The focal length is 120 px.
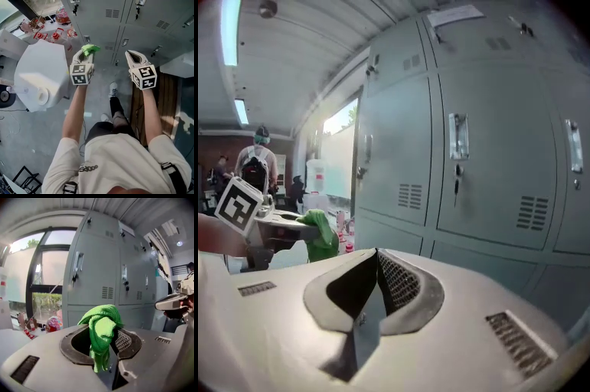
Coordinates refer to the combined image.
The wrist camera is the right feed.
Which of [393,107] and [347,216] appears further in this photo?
[347,216]

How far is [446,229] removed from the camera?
0.268m

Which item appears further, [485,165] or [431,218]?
[431,218]

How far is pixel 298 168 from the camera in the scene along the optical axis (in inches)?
106.70

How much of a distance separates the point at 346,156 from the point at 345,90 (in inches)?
46.07

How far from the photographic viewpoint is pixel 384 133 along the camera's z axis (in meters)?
0.352

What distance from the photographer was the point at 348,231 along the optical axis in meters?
1.304

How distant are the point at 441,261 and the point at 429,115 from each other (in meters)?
0.381

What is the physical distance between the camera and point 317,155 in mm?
2448

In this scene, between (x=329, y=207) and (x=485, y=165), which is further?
(x=329, y=207)

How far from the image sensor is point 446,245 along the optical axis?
0.267 m

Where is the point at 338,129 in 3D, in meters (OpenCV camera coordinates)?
(-1.055, -1.302, 1.903)

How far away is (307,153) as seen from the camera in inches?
112.55

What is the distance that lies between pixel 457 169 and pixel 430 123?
0.482ft

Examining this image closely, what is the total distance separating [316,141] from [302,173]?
1.097m

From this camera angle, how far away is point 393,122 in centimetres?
33.1

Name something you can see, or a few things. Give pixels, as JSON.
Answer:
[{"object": "person", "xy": [257, 164]}]

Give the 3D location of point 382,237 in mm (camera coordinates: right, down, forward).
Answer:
(-36, 143, 381)
